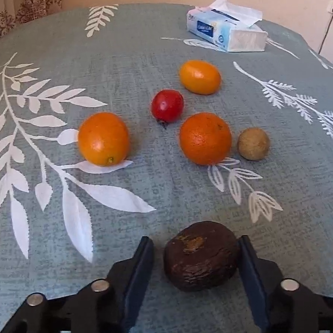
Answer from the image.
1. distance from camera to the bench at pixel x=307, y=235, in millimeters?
147 millimeters
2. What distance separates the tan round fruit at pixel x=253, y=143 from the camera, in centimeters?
17 centimeters
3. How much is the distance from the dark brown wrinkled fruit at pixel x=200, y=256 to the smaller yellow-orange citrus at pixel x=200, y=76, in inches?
7 inches
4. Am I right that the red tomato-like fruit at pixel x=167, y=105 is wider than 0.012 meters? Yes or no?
yes
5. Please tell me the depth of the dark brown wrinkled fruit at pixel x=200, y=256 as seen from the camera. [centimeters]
10 centimeters
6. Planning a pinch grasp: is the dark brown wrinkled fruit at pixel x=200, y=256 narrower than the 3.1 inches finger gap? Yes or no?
yes
